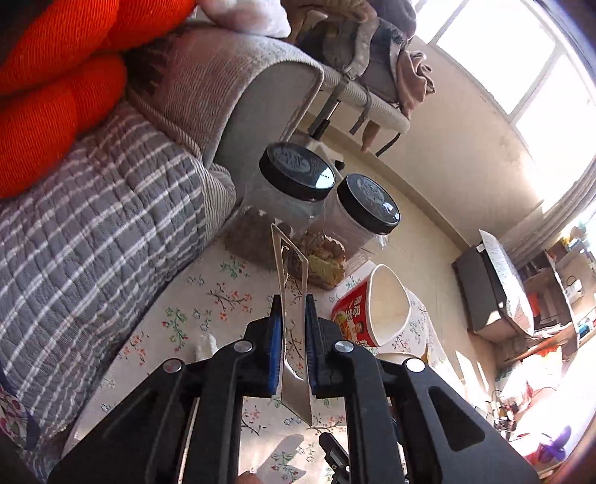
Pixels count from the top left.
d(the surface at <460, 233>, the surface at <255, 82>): 1976mm
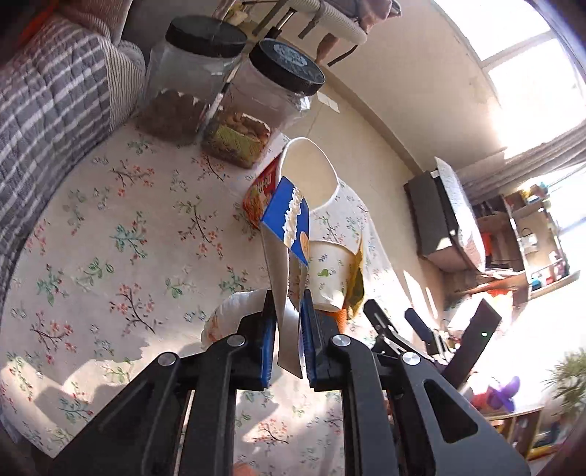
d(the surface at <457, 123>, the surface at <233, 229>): 1838mm
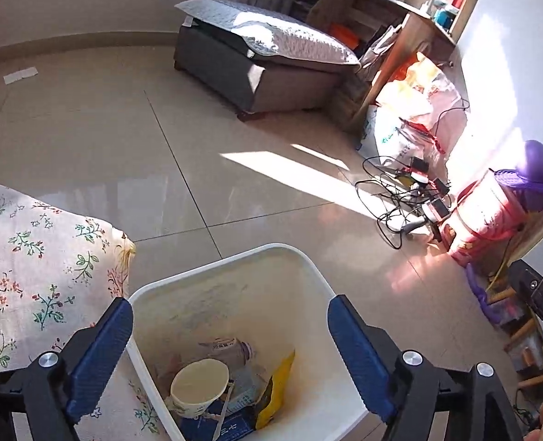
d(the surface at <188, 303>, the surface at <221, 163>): 570mm
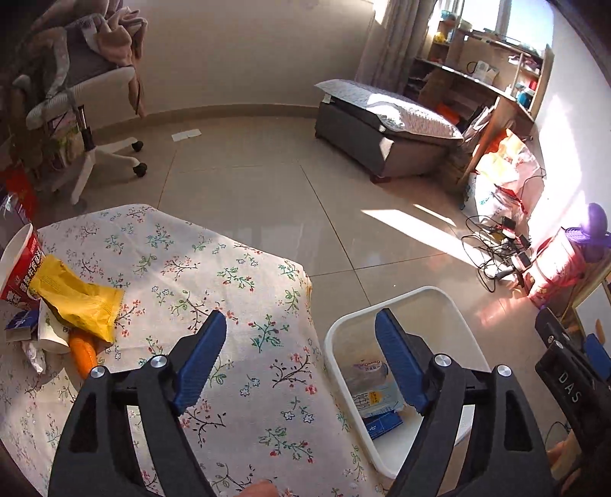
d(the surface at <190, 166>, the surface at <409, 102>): 1091mm
